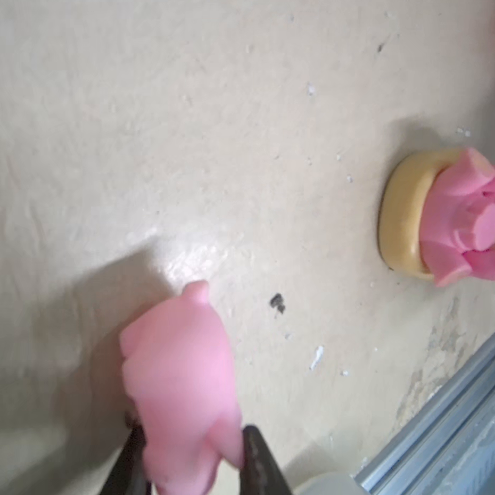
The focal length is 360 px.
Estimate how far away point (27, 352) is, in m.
0.083
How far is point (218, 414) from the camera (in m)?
0.079
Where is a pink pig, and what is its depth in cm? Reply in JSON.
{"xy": [174, 345], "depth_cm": 7.8}
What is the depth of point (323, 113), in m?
0.120
